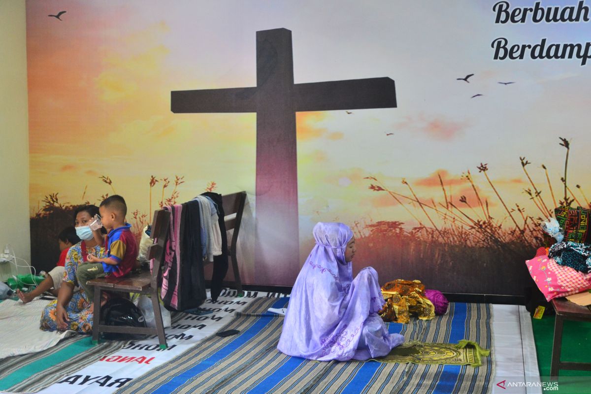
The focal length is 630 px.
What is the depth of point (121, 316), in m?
4.086
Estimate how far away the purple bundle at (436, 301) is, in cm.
460.2
